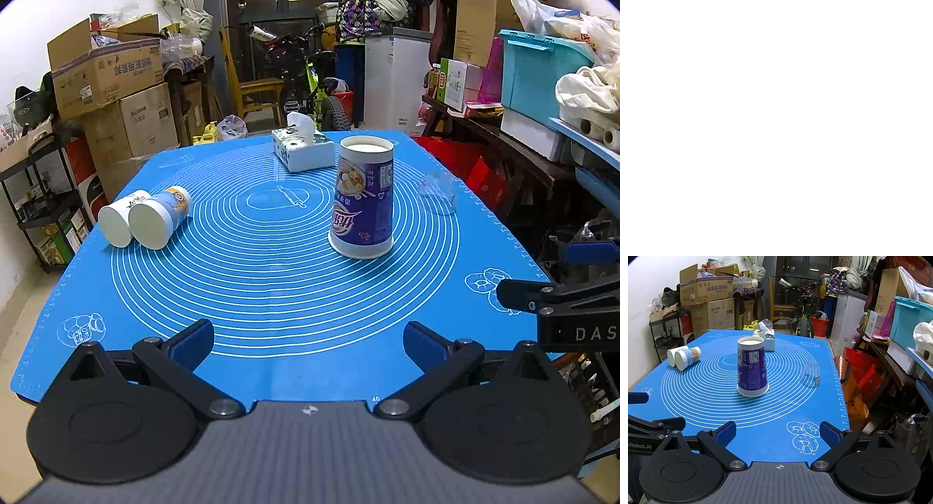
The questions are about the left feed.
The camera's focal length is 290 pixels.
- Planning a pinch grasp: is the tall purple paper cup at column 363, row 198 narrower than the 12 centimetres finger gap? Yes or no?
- yes
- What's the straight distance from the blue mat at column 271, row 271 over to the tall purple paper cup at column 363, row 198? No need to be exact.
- 12 centimetres
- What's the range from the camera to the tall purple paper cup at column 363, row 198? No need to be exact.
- 28 centimetres
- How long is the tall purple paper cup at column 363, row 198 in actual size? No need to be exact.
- 14 centimetres
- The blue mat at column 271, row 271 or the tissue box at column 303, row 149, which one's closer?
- the blue mat
